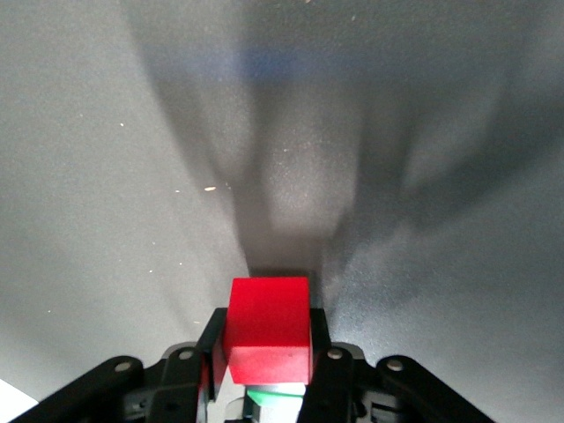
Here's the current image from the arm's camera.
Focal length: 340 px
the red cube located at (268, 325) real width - 3.3 cm
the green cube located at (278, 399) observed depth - 16.4 cm
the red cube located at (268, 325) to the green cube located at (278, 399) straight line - 5.6 cm
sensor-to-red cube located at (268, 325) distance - 13.3 cm
